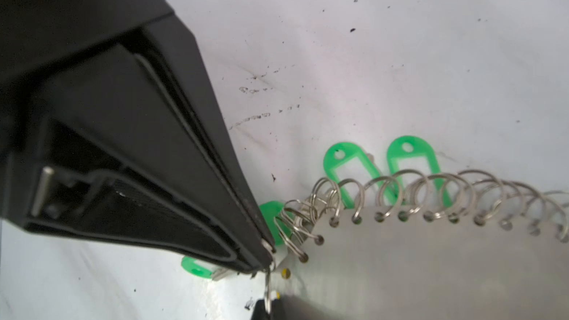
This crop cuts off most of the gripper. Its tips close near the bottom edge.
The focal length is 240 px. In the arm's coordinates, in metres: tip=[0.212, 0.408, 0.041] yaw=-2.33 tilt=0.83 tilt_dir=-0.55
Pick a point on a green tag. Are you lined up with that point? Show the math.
Green tag: pixel (408, 146)
Where the gripper would land if lowered straight down: (276, 305)
Gap right in the picture: about 0.072 m
Gap up in the picture: about 0.072 m
Picture right, in the arm's axes = (cos(yaw), sin(yaw)) = (cos(-2.33), sin(-2.33)) = (-0.688, -0.725)
Picture up, in the arm's axes = (-sin(yaw), cos(yaw)) = (0.725, -0.688)
Move = gap right * picture right + gap up * picture up = 0.072 * (-0.688, -0.725) + 0.072 * (0.725, -0.688) = (0.003, -0.102) m
New position = tip + move = (0.212, 0.408) + (0.003, -0.102) = (0.215, 0.306) m
Distance to move = sqrt(0.003^2 + (-0.102)^2) = 0.102 m
Lined up (within 0.02 m)? 0.102 >= 0.02, so no
